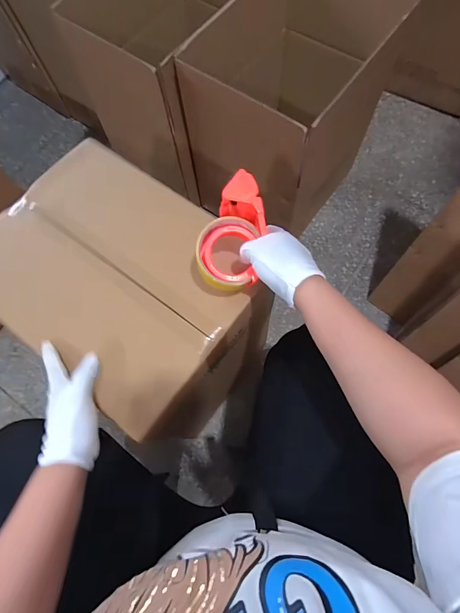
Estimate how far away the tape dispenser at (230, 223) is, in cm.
44.0
